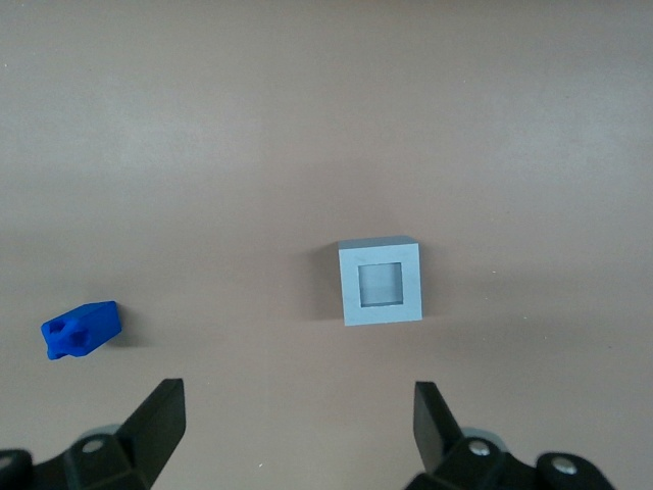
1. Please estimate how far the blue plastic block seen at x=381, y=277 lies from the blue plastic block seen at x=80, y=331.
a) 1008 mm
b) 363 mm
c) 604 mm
b
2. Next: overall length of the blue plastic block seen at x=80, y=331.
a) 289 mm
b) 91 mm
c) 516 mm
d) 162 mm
b
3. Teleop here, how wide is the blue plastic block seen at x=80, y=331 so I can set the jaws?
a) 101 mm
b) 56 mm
b
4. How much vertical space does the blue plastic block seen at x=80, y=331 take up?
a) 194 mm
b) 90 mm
b
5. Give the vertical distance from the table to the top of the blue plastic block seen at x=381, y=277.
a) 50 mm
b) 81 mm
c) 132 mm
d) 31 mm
b
